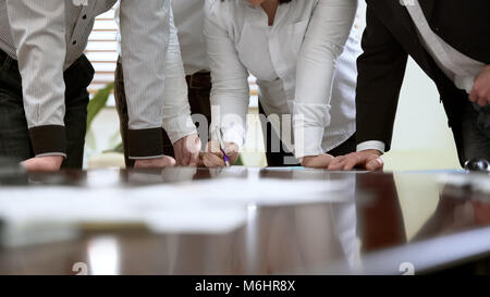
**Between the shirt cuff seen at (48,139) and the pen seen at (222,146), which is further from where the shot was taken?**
The pen

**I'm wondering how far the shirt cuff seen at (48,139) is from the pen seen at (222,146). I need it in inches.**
25.8 inches

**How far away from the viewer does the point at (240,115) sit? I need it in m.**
2.943 meters

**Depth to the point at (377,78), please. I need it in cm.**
277.1 centimeters

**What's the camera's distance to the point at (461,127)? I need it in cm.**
276.3 centimeters

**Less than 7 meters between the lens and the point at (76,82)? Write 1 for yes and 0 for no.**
1

